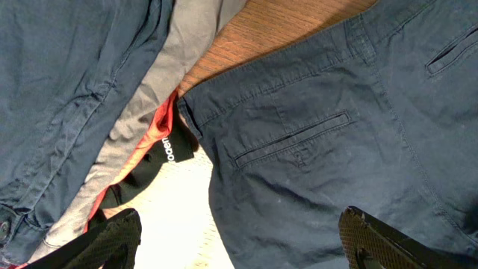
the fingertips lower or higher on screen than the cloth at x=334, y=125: lower
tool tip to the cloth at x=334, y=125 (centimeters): 23
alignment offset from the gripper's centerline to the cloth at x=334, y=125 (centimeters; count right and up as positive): 11, -5
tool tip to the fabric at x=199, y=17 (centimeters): 20
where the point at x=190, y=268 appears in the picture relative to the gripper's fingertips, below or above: below
